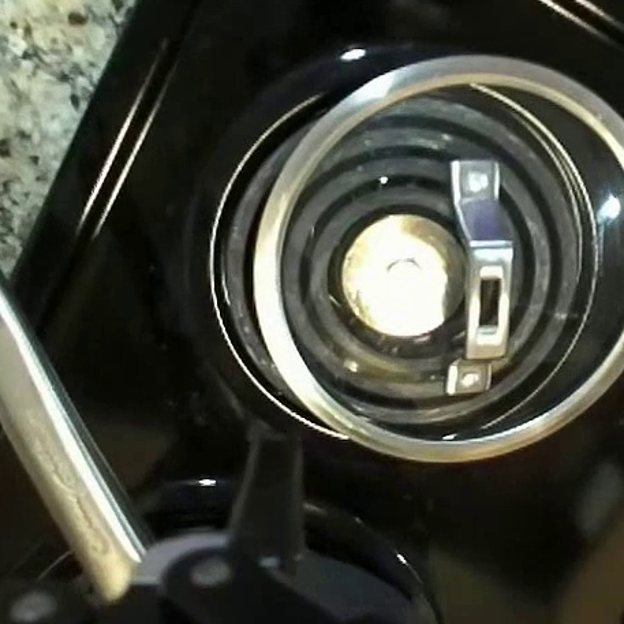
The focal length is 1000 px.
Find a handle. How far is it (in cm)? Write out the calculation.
Pixel: (73, 475)
Opposite edges: (0, 422), (61, 387)
Span in the image = √((61 − 0)² + (422 − 387)²) = 70 px
Physical span ≈ 2.2 cm
Distance from the camera = focal length × physical span ÷ span in the image = 1000 × 2.2 ÷ 70 = 31.4 cm
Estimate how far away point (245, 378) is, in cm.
44.4
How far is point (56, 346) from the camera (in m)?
0.433
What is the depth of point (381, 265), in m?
0.418
